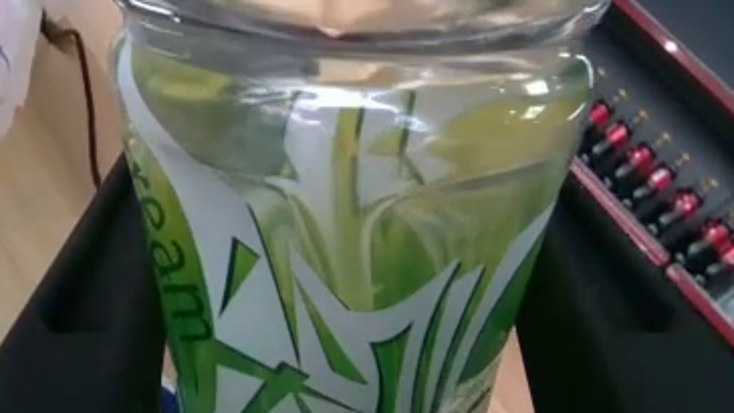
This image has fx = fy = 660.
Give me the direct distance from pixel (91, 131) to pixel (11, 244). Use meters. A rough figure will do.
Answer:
0.18 meters.
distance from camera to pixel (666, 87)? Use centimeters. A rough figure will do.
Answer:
189 centimeters.
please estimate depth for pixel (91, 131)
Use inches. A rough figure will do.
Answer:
17 inches.
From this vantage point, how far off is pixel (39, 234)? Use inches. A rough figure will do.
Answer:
12 inches.
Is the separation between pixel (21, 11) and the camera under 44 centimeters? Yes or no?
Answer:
Yes.
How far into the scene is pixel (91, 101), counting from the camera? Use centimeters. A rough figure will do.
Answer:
46 centimeters.
